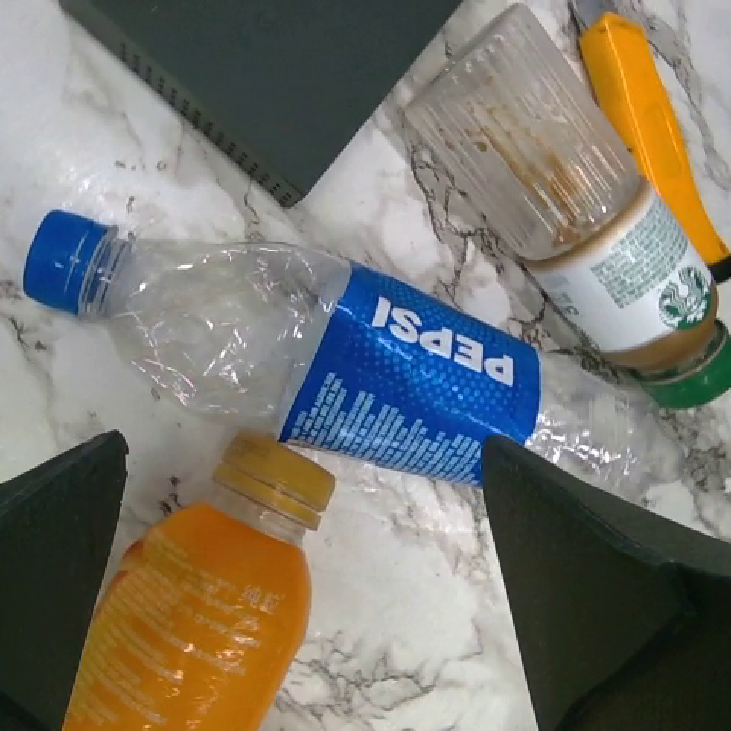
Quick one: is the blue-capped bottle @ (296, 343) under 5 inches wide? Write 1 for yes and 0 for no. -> 1
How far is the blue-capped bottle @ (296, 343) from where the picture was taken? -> The depth is 7.6 inches.
